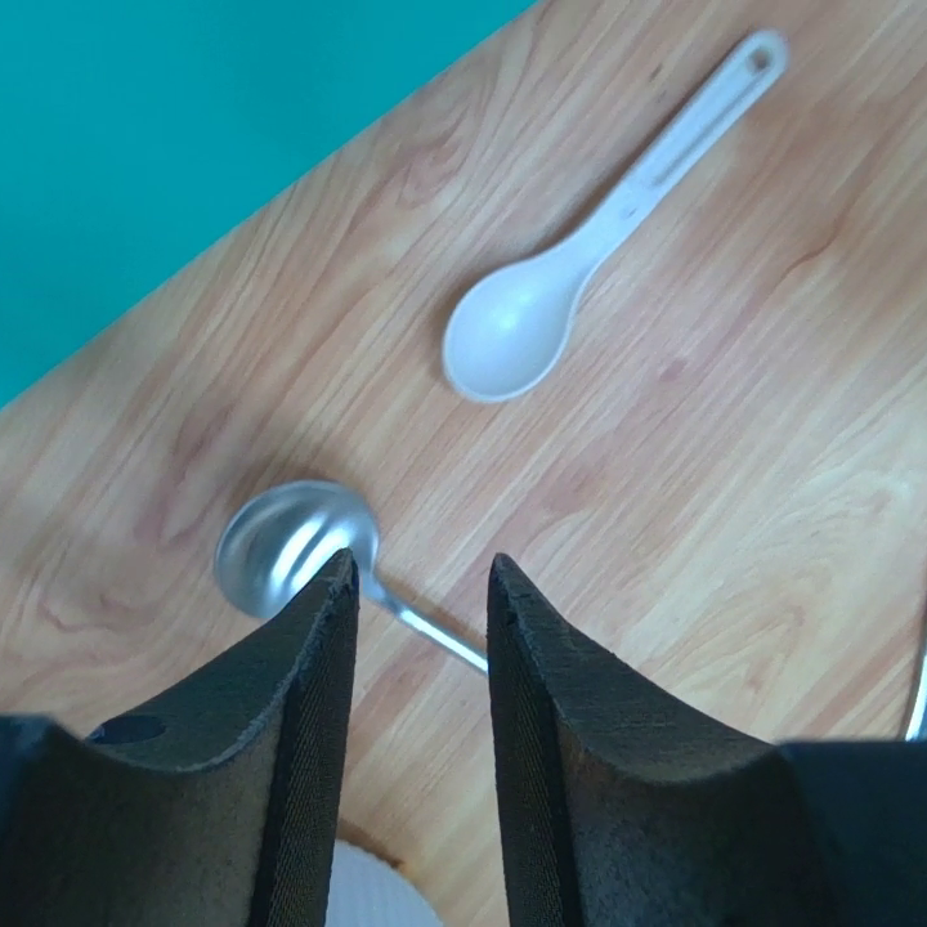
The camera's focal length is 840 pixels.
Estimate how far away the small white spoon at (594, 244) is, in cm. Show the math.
Physical span ≈ 13.5 cm
Opposite edges: (453, 386), (787, 52)
Span in the image = √((787 − 453)² + (386 − 52)²) = 472 px
Depth = focal length × physical span ÷ span in the image = 840 × 13.5 ÷ 472 = 24.0 cm
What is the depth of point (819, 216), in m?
0.256
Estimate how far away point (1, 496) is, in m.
0.251
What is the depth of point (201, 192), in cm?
22.5
